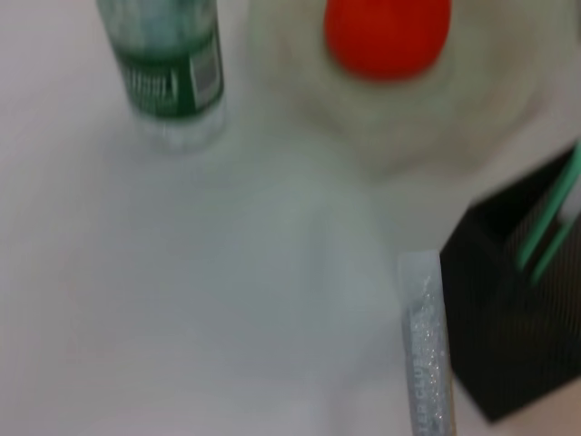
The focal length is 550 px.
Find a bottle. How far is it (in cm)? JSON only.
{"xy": [164, 41], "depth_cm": 27.7}
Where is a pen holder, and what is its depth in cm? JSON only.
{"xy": [513, 329], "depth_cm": 22.4}
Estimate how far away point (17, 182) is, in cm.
33.7
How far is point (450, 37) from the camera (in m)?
0.402
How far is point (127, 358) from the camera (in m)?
0.289
